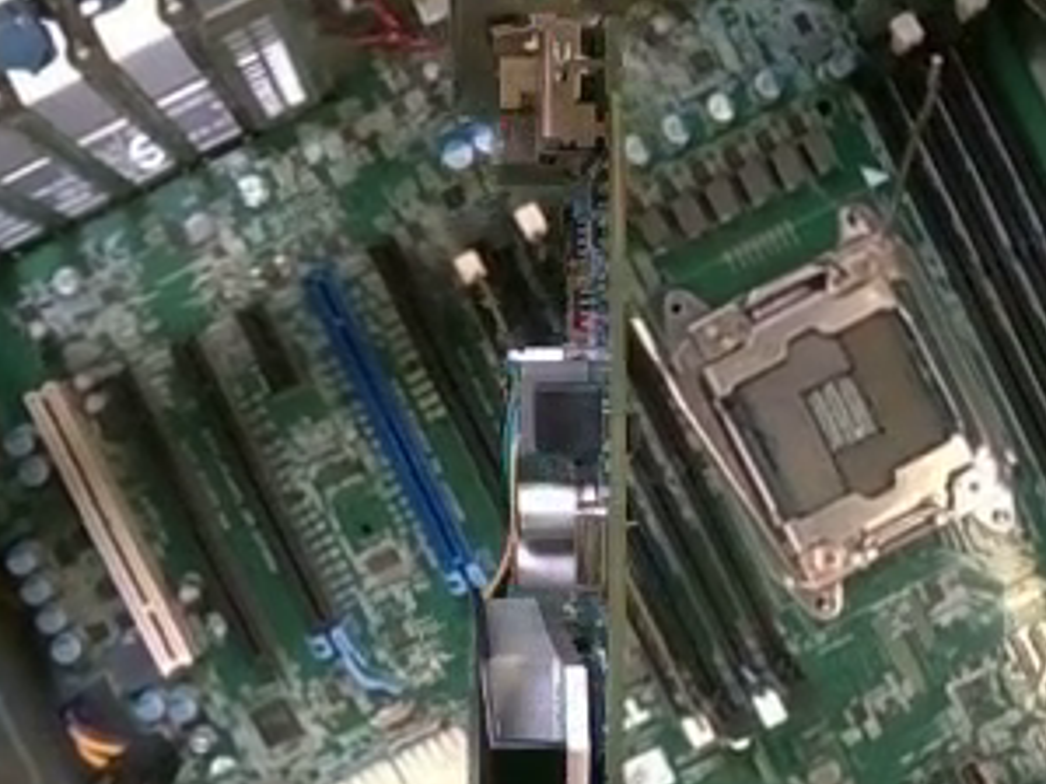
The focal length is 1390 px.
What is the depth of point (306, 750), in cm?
39.0
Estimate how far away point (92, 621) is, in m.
0.386
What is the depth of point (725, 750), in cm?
39.2
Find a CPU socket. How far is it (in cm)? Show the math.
Location: (813, 390)
Opposite edges: (769, 286), (892, 549)
Size in the image = sqrt((892 - 769)**2 + (549 - 286)**2) = 290 px
True size ~ 8.2 cm
Depth = focal length * true size / size in the image = 1390 * 8.2 / 290 = 39.3 cm
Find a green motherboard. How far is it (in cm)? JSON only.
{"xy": [977, 659], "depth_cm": 39.2}
